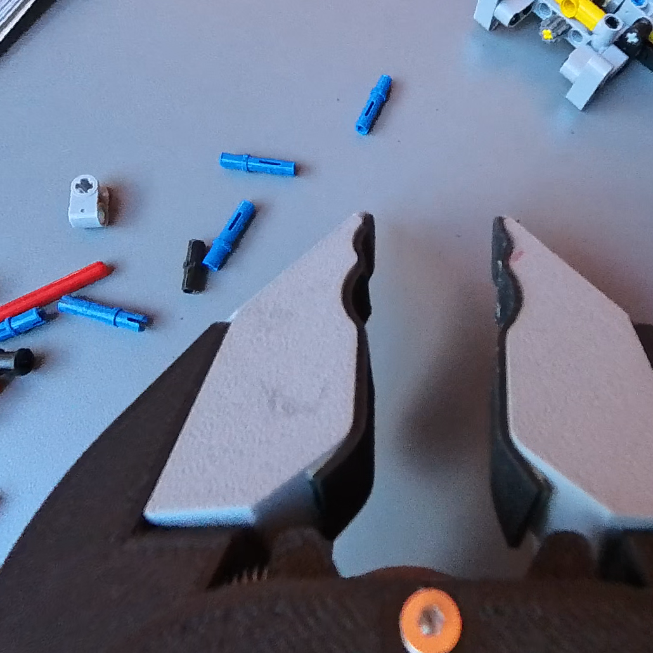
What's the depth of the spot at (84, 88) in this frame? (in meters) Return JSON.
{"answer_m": 0.187}
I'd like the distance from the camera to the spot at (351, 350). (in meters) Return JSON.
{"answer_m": 0.090}
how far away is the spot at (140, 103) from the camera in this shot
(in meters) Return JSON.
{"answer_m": 0.185}
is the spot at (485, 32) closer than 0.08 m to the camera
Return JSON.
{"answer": false}
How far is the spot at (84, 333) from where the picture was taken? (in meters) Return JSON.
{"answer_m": 0.167}
